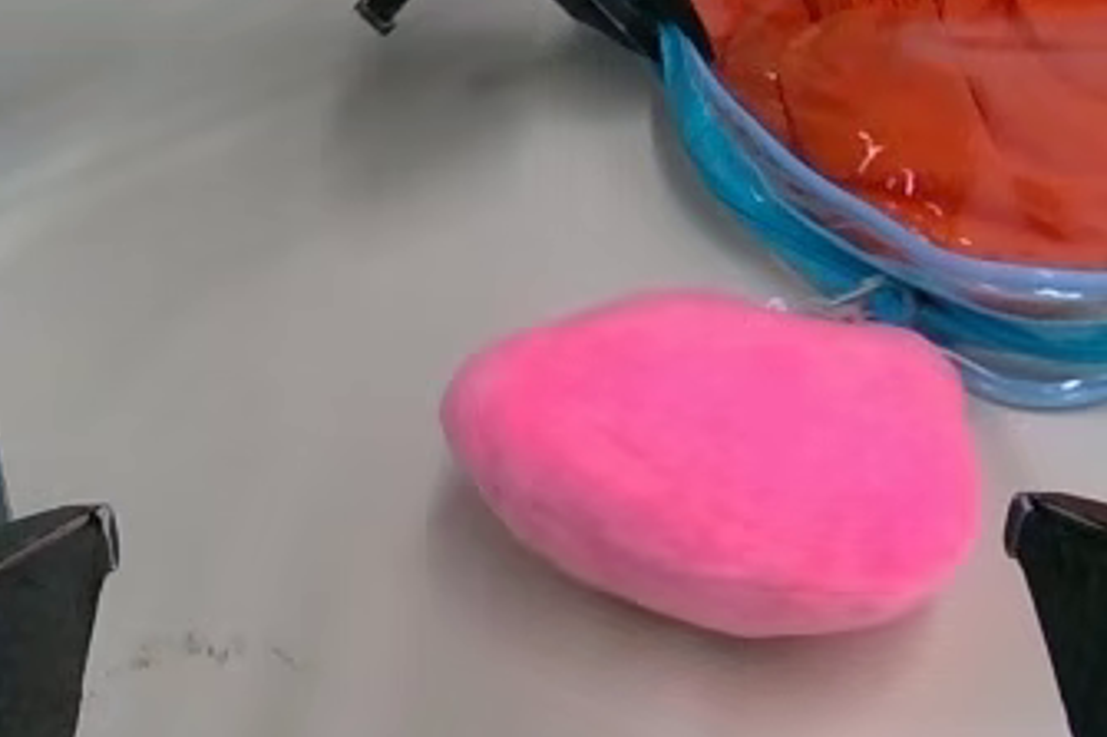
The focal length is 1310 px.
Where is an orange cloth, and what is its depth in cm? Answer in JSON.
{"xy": [1095, 38], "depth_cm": 31.7}
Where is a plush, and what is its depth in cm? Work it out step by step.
Location: (748, 467)
Endpoints: (442, 409), (977, 514)
Span in the image = √((977 - 442)² + (514 - 409)²) = 545 px
Actual span ≈ 9.5 cm
Distance = focal length × actual span / span in the image = 1310 × 9.5 / 545 = 22.8 cm
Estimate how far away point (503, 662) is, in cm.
24.1
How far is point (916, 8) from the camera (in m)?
0.345
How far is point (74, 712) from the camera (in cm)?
9.2
